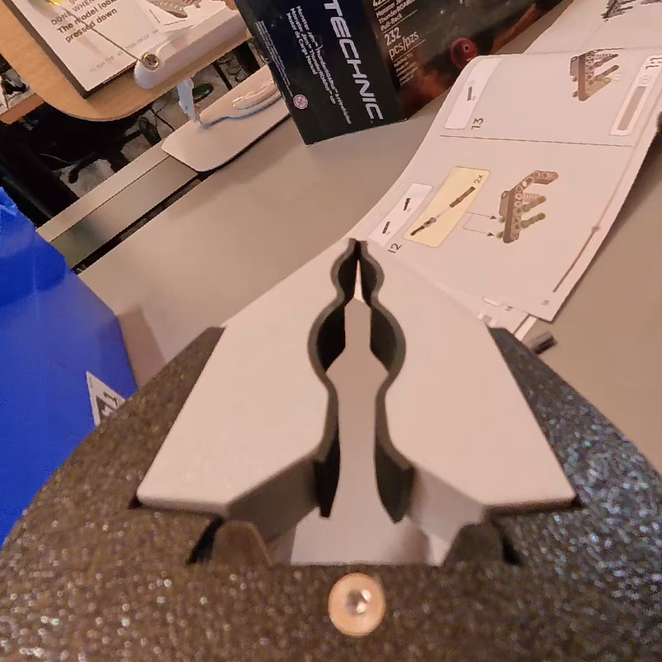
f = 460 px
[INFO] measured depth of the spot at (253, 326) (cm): 9.9
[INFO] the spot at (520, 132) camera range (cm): 23.6
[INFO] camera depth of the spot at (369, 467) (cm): 18.3
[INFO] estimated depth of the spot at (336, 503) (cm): 18.0
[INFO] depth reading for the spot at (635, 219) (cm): 19.2
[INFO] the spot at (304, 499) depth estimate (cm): 7.4
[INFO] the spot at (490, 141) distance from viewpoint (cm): 24.8
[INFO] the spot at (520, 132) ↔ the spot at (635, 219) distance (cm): 8.0
